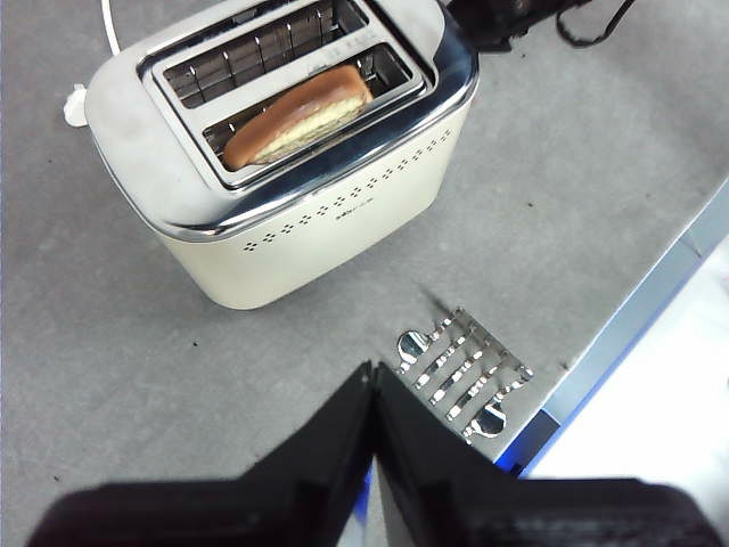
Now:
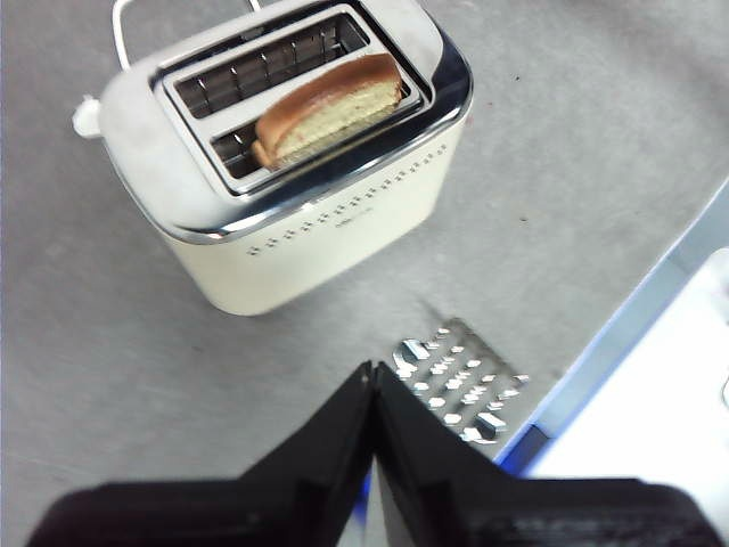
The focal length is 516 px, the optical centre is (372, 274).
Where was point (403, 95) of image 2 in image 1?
[405, 78]
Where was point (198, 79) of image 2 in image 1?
[189, 66]
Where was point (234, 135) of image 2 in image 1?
[228, 124]
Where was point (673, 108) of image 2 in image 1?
[685, 86]
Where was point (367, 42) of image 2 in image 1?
[366, 22]
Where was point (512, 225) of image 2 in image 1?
[518, 211]
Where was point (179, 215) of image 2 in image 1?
[171, 212]
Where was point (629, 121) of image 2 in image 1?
[639, 100]
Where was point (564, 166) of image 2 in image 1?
[572, 149]
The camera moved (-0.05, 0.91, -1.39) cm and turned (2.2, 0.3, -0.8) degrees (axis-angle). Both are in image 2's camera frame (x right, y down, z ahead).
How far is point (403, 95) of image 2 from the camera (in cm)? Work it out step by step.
Same point in image 1: (405, 78)
Lens distortion: small
Corrected for the turn = (405, 78) rotated by (-2.2, -0.3, 0.8) degrees = (404, 101)
Parallax in y = 101 - 95 = 6 px, too small to triangulate
Depth: about 36.9 cm
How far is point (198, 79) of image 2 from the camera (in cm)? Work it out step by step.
Same point in image 1: (189, 66)
Lens distortion: small
Corrected for the turn = (189, 66) rotated by (-2.2, -0.3, 0.8) degrees = (191, 86)
Parallax in x = 191 - 198 = -7 px, too small to triangulate
Depth: about 36.3 cm
